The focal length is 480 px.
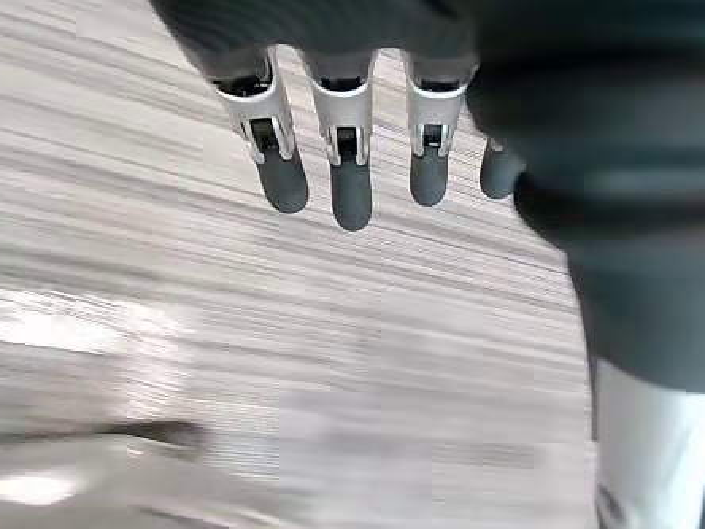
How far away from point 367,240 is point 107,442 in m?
0.34

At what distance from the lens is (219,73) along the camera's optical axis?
0.10 metres

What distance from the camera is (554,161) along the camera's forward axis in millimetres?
61

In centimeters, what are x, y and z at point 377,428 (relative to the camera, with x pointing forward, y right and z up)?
(56.7, 3.1, -19.5)

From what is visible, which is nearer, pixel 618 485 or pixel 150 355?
pixel 618 485

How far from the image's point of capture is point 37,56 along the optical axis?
20.22 inches

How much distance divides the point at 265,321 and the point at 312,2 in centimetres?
49.0

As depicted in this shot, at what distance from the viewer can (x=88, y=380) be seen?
19.13 inches

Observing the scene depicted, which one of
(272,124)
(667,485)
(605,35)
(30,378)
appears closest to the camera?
(605,35)

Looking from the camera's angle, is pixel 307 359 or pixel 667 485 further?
pixel 307 359

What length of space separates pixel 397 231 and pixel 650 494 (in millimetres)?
537

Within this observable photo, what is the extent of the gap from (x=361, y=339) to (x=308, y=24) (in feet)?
1.69

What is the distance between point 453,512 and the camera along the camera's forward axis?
583mm

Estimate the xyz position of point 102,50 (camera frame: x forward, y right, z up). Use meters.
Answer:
(0.533, -0.257, 0.222)

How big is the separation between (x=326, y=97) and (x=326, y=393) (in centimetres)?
46.2

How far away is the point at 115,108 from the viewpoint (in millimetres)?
529

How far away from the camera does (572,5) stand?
1.97 inches

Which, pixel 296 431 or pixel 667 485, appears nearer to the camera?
pixel 667 485

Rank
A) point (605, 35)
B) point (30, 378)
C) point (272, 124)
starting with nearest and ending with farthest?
point (605, 35) → point (272, 124) → point (30, 378)

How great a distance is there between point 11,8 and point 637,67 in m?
0.63

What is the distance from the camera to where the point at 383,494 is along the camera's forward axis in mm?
557

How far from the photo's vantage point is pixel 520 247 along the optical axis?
673mm

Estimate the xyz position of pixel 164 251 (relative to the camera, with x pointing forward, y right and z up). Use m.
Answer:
(0.523, -0.194, 0.013)
